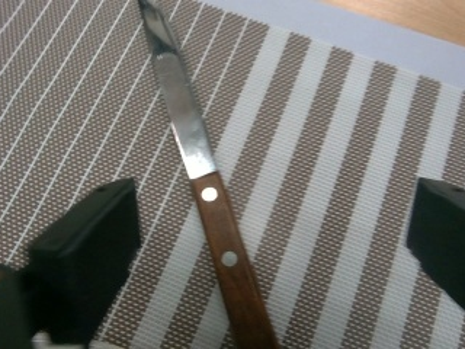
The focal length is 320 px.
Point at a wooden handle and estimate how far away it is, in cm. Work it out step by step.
Pixel: (252, 325)
Edges: (215, 270), (248, 259)
Size in the image = sqrt((248 - 215)**2 + (270 - 259)**2) = 35 px
Real size ~ 1.4 cm
Distance = focal length * real size / size in the image = 320 * 1.4 / 35 = 12.8 cm
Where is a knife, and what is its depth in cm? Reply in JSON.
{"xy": [243, 300], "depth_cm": 12.2}
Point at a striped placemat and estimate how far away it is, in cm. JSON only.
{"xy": [333, 125], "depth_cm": 15.3}
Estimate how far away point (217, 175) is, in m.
0.134
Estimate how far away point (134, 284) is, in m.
0.132
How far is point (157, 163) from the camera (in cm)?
14.5
